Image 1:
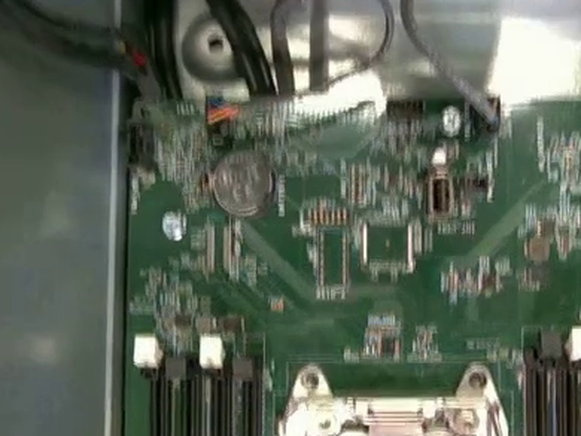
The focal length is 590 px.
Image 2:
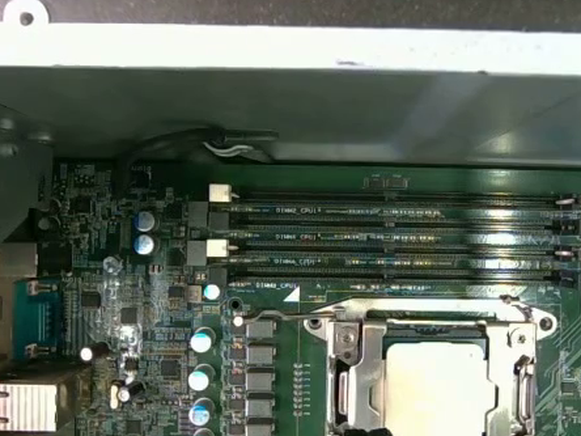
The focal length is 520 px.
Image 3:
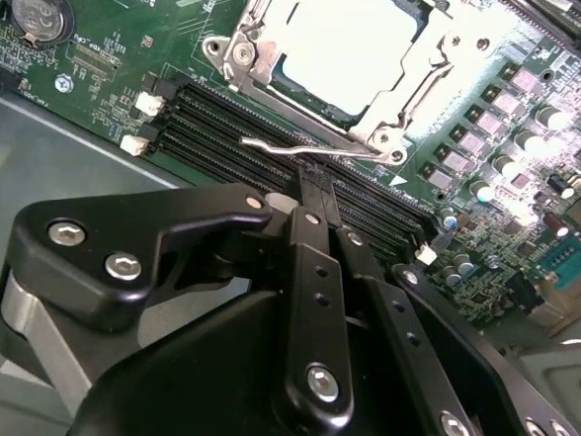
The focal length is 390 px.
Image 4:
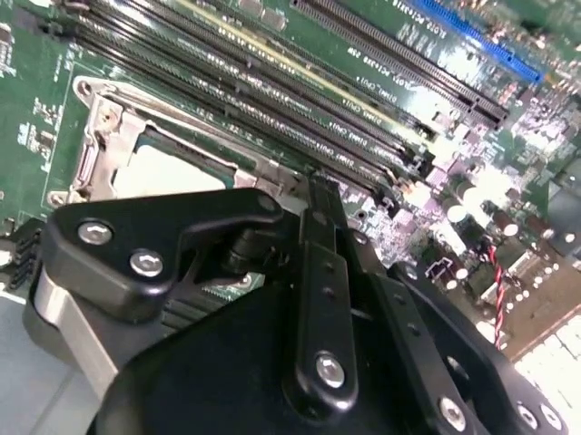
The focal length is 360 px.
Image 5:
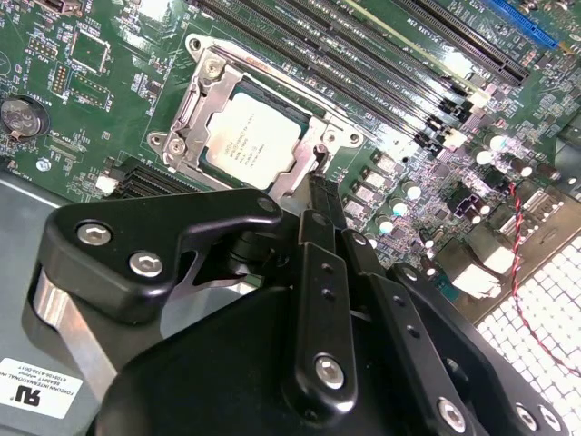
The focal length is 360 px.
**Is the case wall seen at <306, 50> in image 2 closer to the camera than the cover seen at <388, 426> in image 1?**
yes

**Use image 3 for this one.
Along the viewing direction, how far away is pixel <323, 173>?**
16.8 cm

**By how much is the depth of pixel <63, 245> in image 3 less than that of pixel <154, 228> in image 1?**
13.7 cm

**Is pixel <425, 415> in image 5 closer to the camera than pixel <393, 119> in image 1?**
yes

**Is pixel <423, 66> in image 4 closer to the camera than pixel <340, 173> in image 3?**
yes

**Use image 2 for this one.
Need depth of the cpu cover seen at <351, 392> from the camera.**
19.9 cm

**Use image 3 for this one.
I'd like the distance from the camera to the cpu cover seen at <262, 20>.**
14.9 cm

